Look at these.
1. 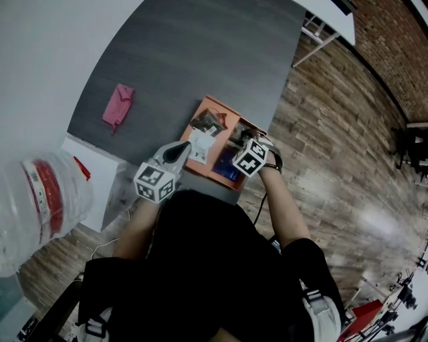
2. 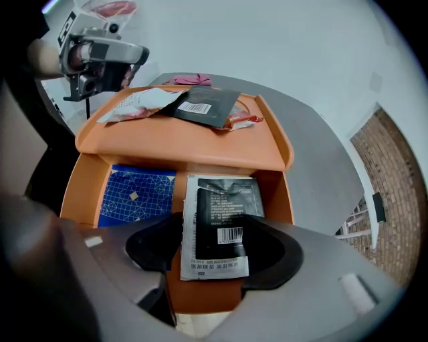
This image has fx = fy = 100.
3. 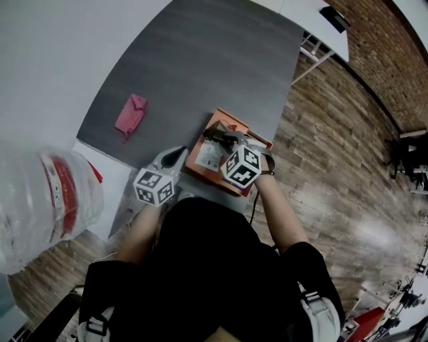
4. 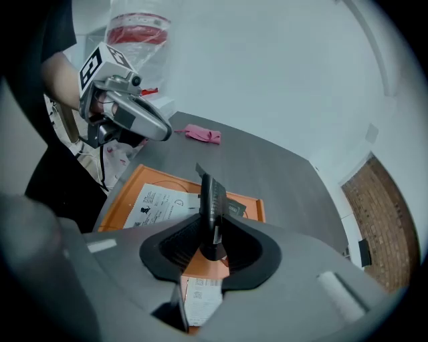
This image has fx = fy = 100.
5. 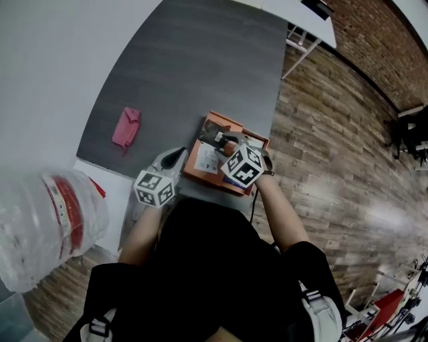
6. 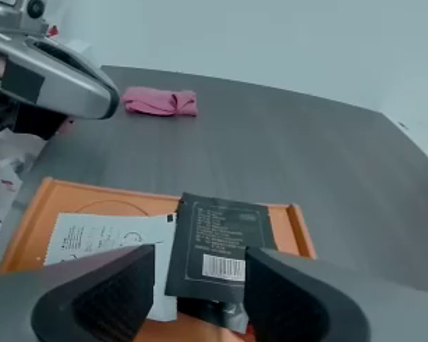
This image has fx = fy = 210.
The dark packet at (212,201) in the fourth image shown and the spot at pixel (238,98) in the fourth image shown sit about 58.1 centimeters from each other.
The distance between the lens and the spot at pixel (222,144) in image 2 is 8.8 centimeters.
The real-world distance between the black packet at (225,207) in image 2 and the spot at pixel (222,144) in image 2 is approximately 7.1 centimeters.
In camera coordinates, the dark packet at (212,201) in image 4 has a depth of 10.4 centimeters.
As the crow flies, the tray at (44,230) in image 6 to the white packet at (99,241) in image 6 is 5.3 centimeters.
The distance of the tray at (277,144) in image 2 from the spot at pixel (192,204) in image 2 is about 11.6 centimeters.
